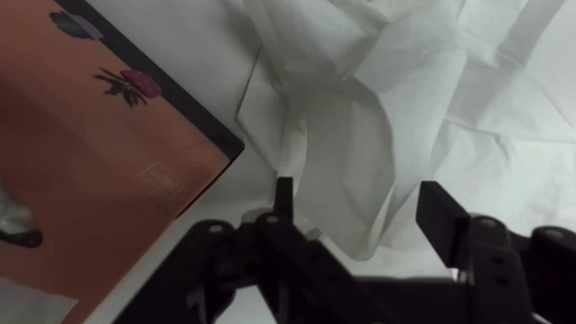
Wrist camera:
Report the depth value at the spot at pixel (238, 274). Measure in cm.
I'd estimate 11.7 centimeters.
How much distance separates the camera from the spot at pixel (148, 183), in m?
It's 0.167 meters away.
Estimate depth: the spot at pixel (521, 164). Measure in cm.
Approximately 21.3 centimeters.
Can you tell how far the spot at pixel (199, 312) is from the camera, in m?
Somewhere near 0.094 meters.
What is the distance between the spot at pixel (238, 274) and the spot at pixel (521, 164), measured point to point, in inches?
7.3 inches
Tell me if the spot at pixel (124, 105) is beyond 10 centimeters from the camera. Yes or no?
Yes.
